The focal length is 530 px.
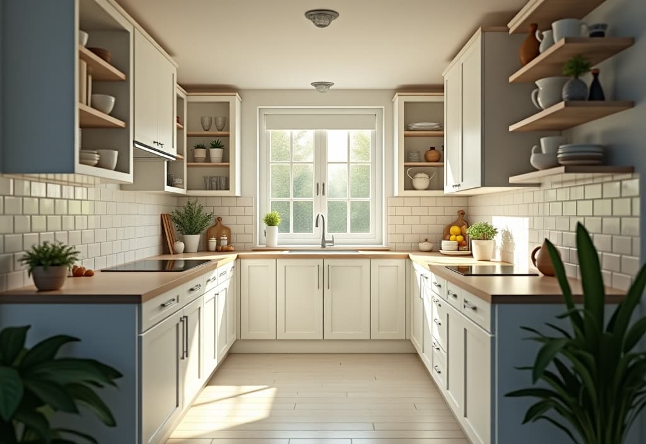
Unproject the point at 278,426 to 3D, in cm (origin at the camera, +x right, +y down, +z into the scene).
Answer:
(-28, 126, 326)

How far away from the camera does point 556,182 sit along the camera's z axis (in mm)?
3090

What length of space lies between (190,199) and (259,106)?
3.94 feet

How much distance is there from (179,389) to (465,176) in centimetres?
241

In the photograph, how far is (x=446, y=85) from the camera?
4.36 metres

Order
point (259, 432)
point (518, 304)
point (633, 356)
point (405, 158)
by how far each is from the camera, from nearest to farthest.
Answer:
point (633, 356) → point (518, 304) → point (259, 432) → point (405, 158)

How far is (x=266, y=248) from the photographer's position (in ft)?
17.5

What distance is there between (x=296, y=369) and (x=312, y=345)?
1.67ft

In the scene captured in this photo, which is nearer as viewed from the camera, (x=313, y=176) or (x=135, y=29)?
(x=135, y=29)

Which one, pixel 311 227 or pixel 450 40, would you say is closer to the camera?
pixel 450 40

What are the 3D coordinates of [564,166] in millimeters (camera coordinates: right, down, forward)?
(1136, -263, 2480)

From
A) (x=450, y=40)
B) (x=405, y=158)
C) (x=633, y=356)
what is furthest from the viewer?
(x=405, y=158)

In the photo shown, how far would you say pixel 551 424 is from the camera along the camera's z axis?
2.38 metres

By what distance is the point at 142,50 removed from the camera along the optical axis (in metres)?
3.43

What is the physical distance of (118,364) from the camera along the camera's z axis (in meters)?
2.37

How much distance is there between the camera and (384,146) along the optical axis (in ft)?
17.9

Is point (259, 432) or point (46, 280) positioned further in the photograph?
point (259, 432)

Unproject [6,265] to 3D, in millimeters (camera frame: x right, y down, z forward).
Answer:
(-1516, 210, 2523)

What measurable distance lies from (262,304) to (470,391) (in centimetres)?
248

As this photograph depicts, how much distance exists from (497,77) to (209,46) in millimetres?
2097

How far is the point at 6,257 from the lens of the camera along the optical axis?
2.52 meters

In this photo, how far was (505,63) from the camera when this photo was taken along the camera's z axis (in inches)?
136

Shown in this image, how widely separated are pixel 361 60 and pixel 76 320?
3035 millimetres
